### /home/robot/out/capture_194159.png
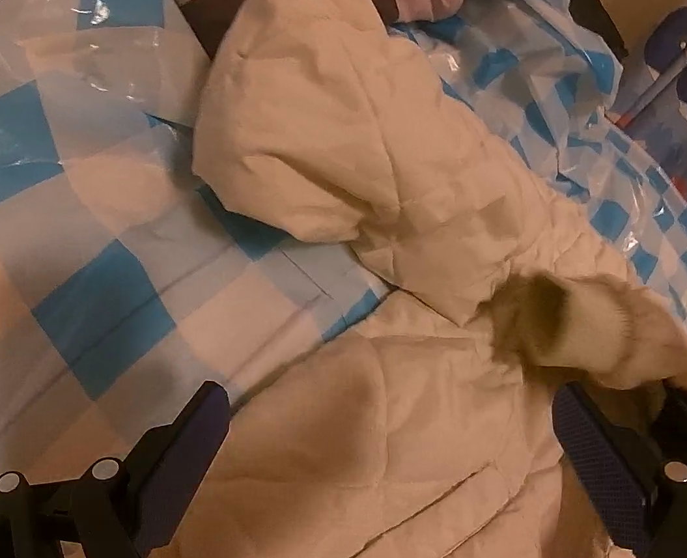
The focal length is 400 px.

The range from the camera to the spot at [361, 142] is 6.5 in.
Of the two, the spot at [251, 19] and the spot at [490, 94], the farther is the spot at [490, 94].
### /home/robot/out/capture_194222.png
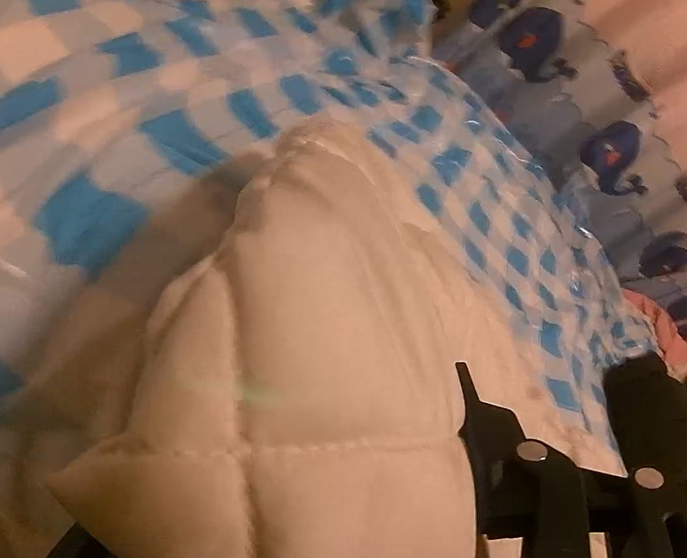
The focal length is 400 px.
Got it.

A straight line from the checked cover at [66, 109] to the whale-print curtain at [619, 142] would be 48.8 in long.
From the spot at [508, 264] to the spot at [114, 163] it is 25.8 in.
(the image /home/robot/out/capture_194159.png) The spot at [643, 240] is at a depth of 18.9 in.
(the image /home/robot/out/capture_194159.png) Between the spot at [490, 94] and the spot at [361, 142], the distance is 12.7 in.
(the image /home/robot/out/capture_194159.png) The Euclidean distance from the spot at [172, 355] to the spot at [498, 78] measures 16.9 in.
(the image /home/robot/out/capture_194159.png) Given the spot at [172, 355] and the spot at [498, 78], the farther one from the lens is the spot at [498, 78].
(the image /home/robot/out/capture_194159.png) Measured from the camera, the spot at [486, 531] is 6.8 in away.
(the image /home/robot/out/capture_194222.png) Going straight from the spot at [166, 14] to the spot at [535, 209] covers 31.6 in.
